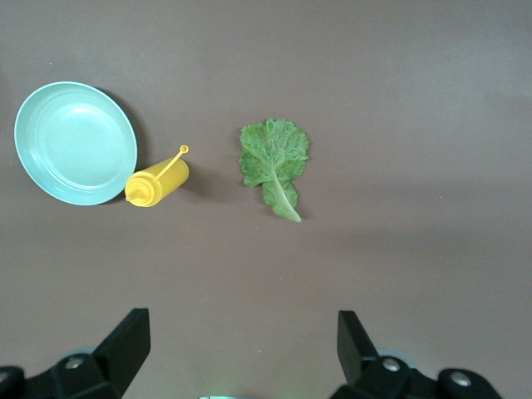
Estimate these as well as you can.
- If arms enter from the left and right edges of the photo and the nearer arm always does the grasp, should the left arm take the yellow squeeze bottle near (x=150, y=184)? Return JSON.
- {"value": "yes"}
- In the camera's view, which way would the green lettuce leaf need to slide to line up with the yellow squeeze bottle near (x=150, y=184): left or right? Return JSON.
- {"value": "left"}
